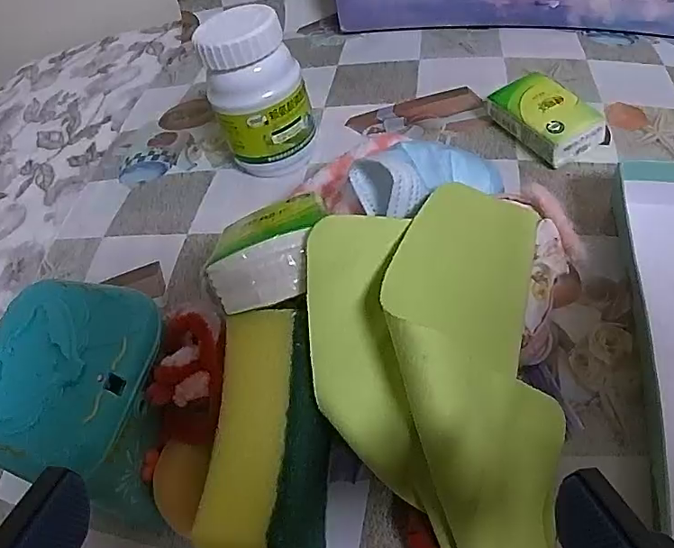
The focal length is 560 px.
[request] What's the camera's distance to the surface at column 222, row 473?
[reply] approximately 16.2 centimetres
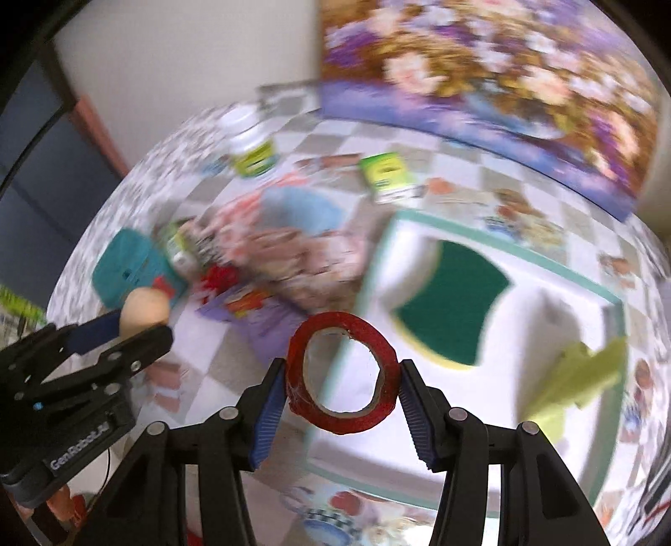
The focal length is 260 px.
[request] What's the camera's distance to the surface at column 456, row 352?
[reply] approximately 16.9 centimetres
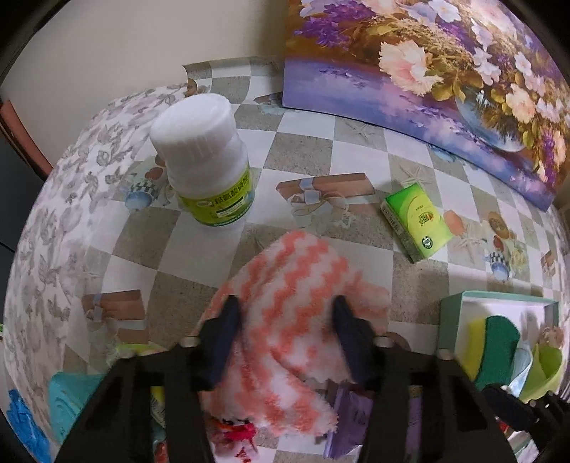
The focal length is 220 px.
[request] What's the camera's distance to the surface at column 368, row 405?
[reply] approximately 11.0 centimetres
